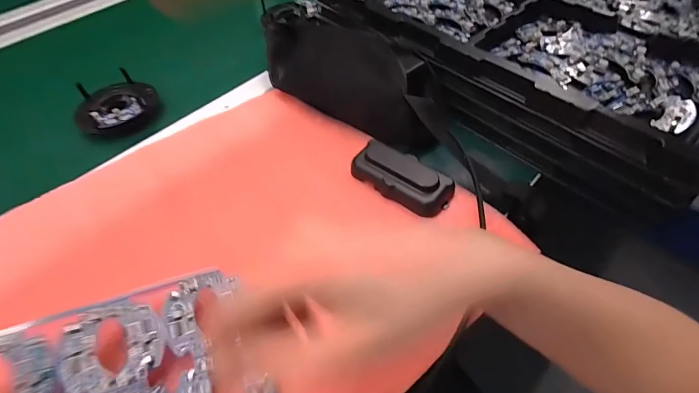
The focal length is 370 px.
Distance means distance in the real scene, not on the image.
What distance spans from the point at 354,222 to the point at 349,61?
191mm

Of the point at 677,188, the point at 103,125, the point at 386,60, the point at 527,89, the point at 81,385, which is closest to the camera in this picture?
the point at 81,385

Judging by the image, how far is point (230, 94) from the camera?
20.23 inches

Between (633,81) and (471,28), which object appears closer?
(633,81)

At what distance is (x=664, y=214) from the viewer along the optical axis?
336 mm

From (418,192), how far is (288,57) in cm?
25.8

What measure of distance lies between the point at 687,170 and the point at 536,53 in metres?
0.202

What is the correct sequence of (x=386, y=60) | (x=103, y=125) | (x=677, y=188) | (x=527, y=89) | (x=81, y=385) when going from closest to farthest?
1. (x=81, y=385)
2. (x=677, y=188)
3. (x=527, y=89)
4. (x=386, y=60)
5. (x=103, y=125)

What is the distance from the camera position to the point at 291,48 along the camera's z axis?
47.6 cm

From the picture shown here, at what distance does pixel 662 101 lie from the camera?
368mm

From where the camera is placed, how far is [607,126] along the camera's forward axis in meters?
0.338

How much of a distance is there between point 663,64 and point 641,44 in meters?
0.034

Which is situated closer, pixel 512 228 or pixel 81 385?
pixel 81 385

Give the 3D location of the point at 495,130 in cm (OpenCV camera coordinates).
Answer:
(16.9, -7.6, 42.6)

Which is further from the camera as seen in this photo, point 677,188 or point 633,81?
point 633,81

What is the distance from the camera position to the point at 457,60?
417mm

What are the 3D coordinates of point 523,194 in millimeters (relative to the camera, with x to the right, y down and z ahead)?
(172, -2, 364)

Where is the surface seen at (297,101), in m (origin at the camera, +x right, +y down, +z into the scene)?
(-0.068, -0.123, 0.478)

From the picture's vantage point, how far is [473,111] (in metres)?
0.436

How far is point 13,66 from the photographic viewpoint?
0.925 meters

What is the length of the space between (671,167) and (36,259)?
59.0 centimetres

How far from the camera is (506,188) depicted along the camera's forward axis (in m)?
0.369

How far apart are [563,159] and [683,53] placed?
186 millimetres
